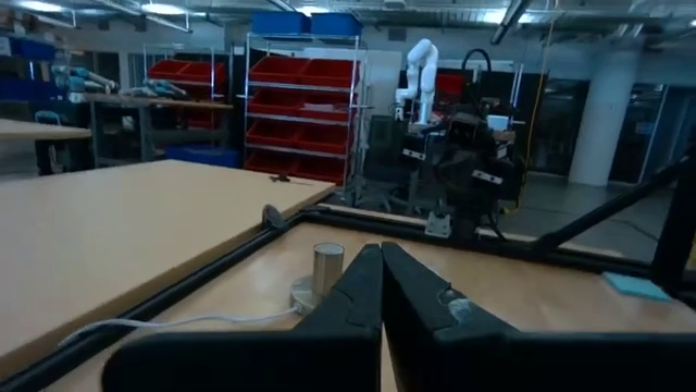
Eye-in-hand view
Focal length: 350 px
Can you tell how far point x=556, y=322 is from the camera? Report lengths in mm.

approximately 486 millimetres

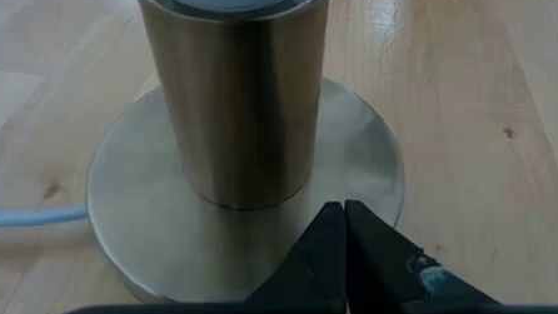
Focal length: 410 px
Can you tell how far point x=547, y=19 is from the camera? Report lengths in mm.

approximately 220 millimetres

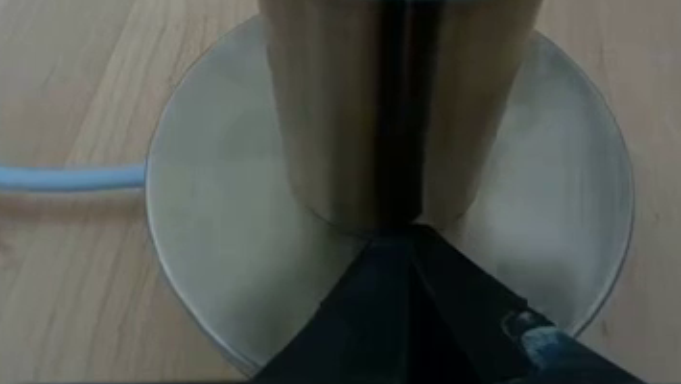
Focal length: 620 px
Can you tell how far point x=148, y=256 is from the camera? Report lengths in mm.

approximately 135 millimetres

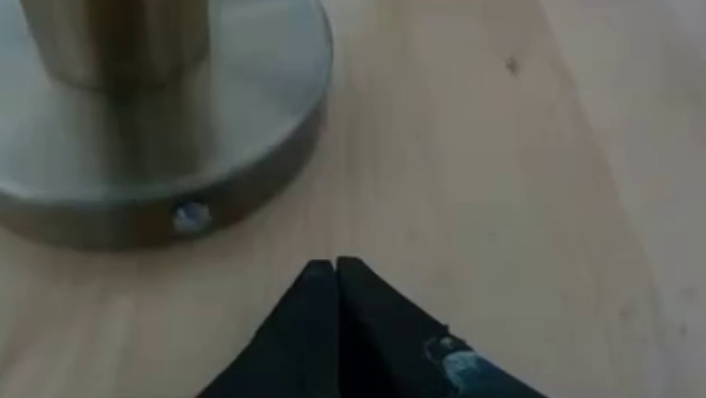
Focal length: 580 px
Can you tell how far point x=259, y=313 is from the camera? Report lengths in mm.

approximately 115 millimetres

